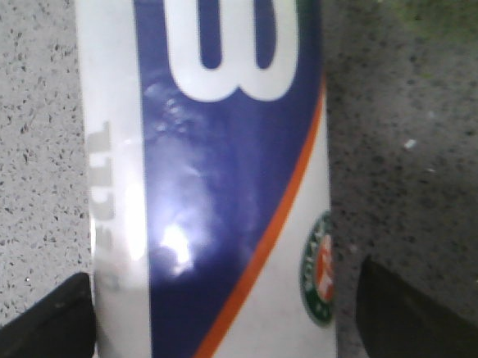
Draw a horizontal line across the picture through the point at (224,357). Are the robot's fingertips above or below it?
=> above
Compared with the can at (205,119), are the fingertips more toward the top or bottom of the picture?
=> bottom
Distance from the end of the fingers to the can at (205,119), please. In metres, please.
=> 0.058
